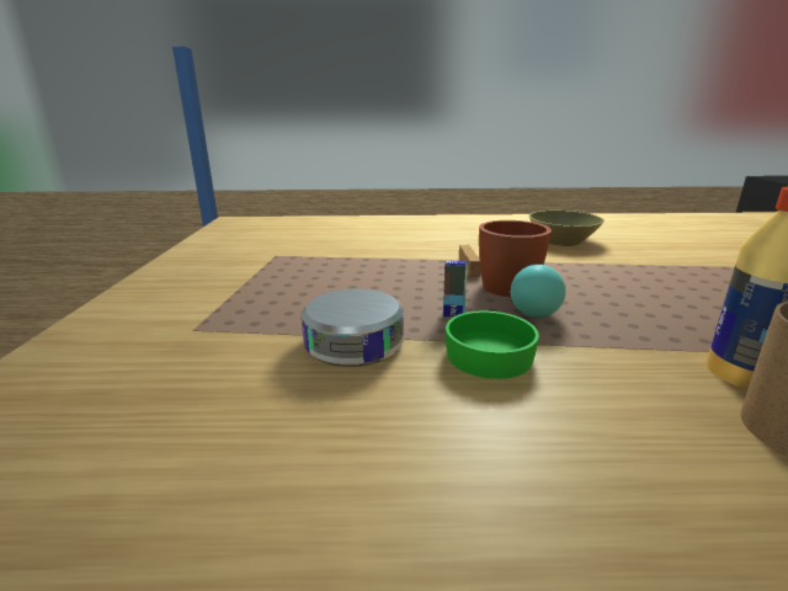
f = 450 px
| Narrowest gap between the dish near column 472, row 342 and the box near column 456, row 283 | 1.4 inches |
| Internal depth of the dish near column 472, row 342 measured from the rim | 0.7 inches |
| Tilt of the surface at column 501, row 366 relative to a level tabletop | 86° |
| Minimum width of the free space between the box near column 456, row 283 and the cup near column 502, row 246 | 2.2 inches |
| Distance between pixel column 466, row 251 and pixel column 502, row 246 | 4.4 inches |
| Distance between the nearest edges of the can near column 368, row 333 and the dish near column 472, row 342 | 1.4 inches |
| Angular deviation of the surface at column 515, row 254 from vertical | 4° |
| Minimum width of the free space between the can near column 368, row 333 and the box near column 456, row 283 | 2.1 inches |
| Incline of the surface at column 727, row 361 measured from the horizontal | 89° |
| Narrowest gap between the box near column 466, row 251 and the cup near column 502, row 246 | 0.4 inches |
